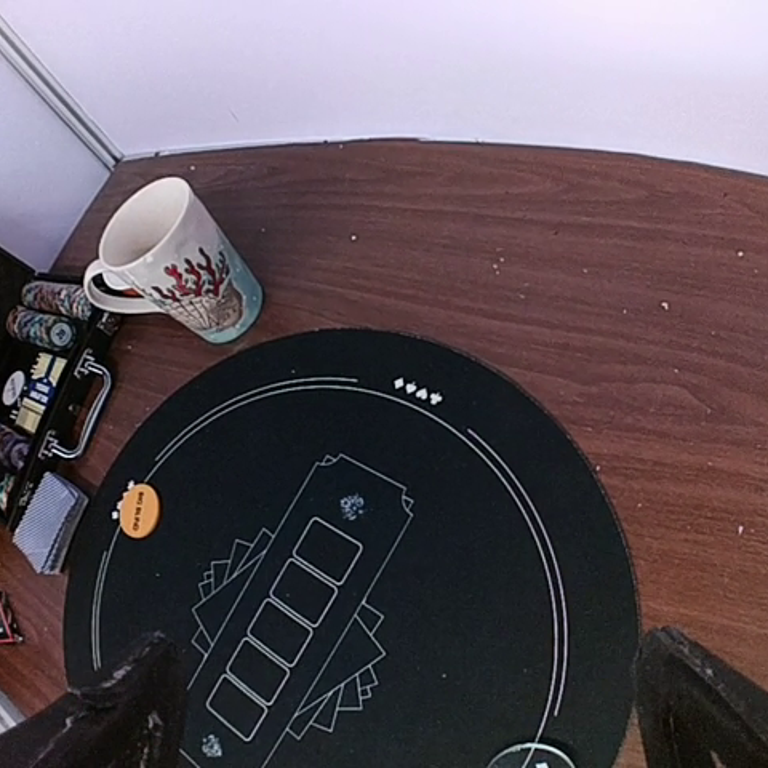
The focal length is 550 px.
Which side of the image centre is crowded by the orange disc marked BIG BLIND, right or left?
left
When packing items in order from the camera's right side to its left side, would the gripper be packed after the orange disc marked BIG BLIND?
no
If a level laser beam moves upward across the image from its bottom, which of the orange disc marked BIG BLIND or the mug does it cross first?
the orange disc marked BIG BLIND
